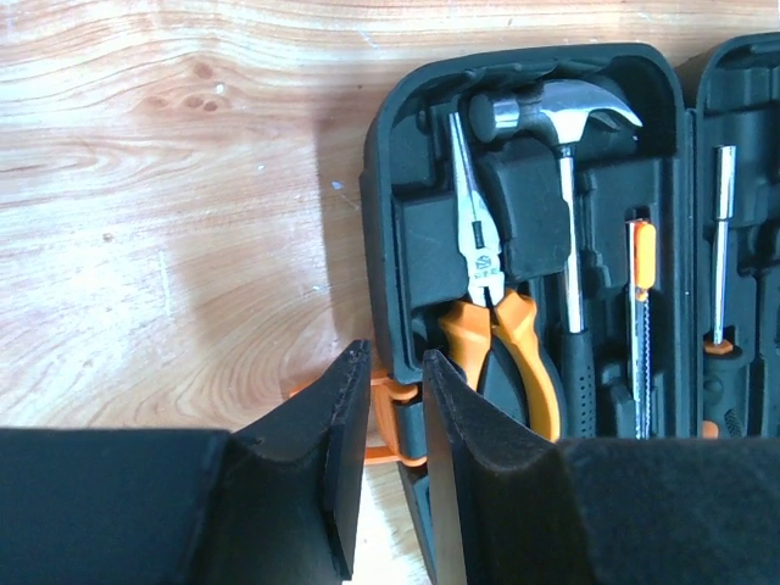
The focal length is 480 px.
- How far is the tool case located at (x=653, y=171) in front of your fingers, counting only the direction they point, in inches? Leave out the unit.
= 3.7
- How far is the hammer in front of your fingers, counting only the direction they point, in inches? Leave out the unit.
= 3.7
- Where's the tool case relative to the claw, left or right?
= right
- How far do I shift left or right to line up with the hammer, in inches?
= 2.3 to the right
